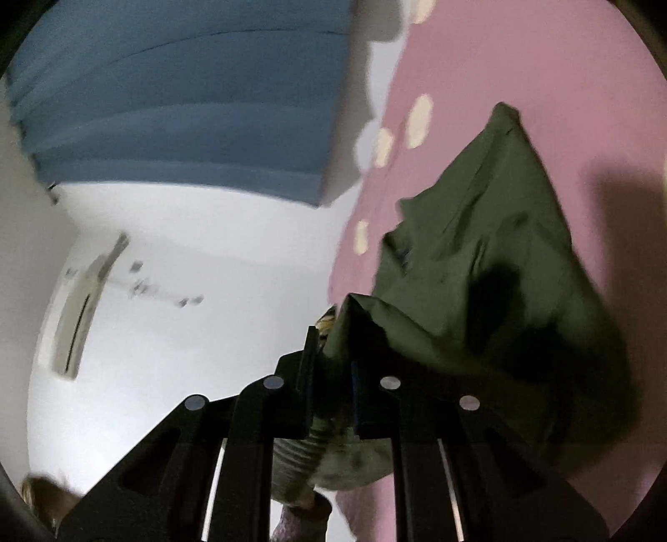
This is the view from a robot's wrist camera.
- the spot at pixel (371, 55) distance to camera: 54.2 centimetres
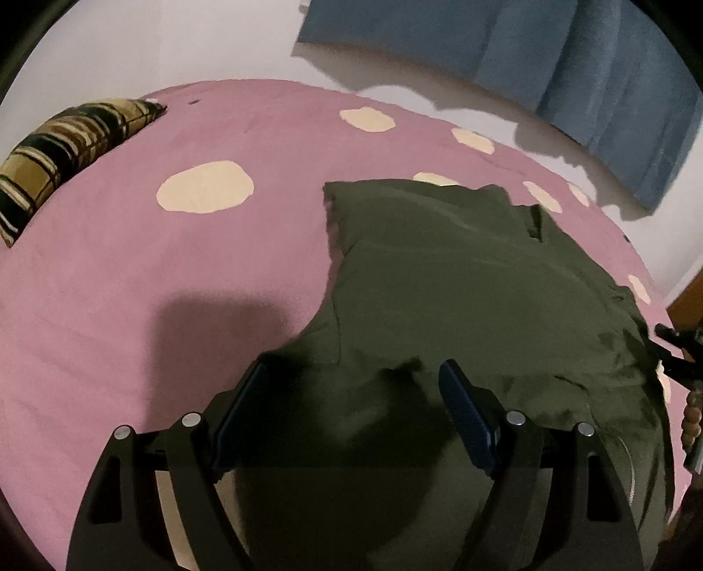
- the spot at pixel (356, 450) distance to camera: 11.0 centimetres
